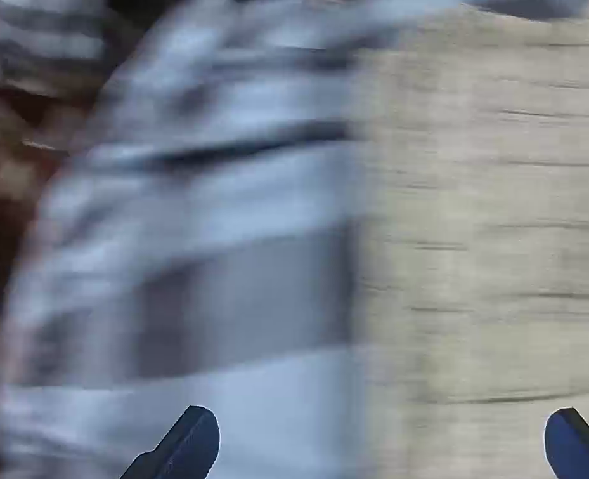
Find a blue-and-grey checked sheet and give the pixel.
(224, 249)
